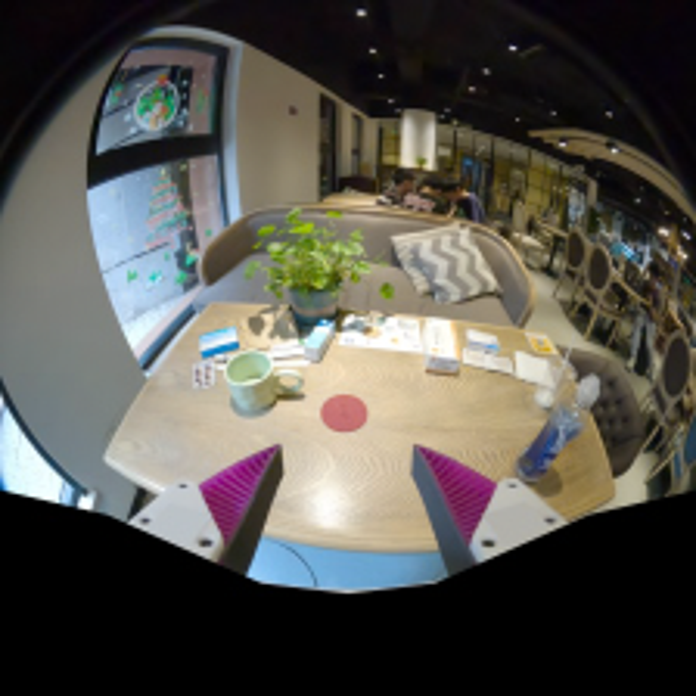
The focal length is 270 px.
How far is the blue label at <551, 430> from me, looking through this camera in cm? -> 34.1 cm
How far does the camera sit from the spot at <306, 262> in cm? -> 60.6 cm
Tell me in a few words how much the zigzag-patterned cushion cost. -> Can't tell from the photo.
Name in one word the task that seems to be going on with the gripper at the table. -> Manipulation
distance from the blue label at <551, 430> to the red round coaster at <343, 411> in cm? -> 39.2 cm
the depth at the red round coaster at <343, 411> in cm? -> 51.8 cm
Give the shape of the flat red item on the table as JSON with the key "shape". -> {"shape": "round"}
